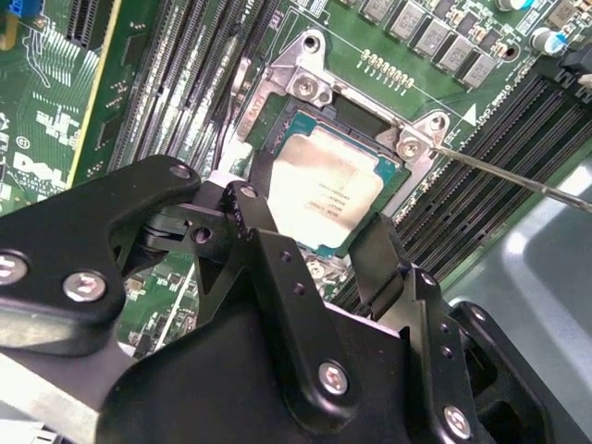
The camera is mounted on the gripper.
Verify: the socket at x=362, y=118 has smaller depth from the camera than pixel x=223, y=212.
no
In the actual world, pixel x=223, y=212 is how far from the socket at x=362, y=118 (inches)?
It's about 3 in.
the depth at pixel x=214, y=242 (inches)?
It's about 4 in away.
